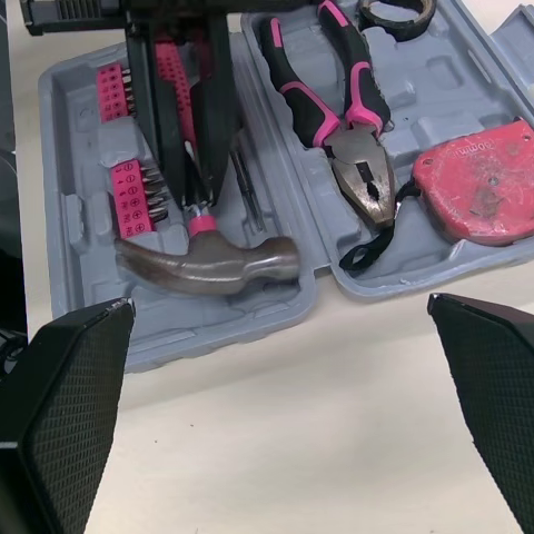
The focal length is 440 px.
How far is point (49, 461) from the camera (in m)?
0.061
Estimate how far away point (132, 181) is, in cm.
22.6
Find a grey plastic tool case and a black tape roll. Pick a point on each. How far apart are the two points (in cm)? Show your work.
Grey plastic tool case: pixel (454, 82), depth ≈ 23.1 cm
Black tape roll: pixel (405, 30), depth ≈ 24.7 cm
Gap across the image ≈ 4.2 cm
Depth gap = 24.7 - 23.1 = 1.6 cm
Distance = sqrt(gap across the image^2 + depth gap^2) = sqrt(4.2^2 + 1.6^2) = 4.5 cm
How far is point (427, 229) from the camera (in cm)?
20.0
